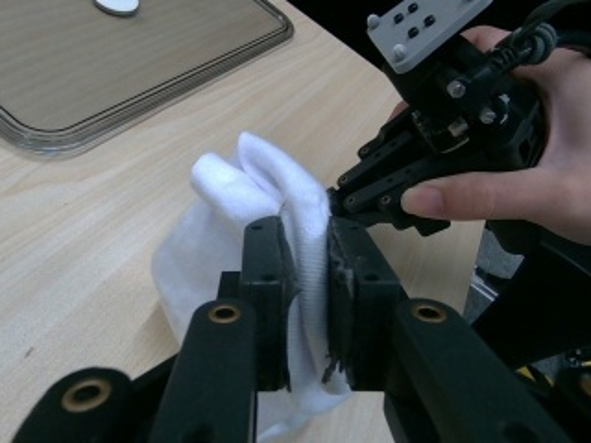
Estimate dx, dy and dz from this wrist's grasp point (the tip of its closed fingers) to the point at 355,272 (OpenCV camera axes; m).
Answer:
(0.010, 0.002, -0.034)

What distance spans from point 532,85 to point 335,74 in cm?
24.2

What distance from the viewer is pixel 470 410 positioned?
0.050m

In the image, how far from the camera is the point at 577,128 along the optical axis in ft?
0.580

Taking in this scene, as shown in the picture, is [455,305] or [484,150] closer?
[484,150]

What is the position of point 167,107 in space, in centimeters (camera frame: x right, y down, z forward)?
(-9.1, -8.0, 27.7)

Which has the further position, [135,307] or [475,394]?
[135,307]

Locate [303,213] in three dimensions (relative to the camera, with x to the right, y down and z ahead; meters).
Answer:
(0.002, -0.002, 0.111)

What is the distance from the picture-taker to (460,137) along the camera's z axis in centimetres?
18.7

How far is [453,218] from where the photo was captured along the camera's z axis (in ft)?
0.611

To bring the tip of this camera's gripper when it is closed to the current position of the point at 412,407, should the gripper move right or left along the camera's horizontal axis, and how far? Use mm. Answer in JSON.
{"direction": "right", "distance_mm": 18}

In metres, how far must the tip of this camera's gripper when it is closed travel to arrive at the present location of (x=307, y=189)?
0.017

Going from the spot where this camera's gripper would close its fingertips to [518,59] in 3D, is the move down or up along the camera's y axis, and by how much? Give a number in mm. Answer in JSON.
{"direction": "up", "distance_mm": 67}

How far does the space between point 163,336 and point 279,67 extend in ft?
0.882

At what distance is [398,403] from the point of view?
0.239 ft

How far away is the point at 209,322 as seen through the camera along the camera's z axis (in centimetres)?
6.7

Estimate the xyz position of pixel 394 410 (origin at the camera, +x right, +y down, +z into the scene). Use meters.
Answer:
(0.017, 0.034, 0.072)

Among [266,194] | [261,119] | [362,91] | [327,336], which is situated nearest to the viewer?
[327,336]

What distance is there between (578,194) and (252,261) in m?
0.153

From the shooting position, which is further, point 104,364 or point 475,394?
point 104,364

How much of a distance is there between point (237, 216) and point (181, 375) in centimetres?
6.9

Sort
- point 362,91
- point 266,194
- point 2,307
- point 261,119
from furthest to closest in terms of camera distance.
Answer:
point 362,91
point 261,119
point 2,307
point 266,194

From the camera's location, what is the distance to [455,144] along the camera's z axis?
18.8cm

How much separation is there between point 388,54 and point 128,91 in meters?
0.185

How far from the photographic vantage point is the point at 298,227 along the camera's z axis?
0.110m

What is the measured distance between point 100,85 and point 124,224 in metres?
0.108

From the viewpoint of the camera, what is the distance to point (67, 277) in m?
0.187
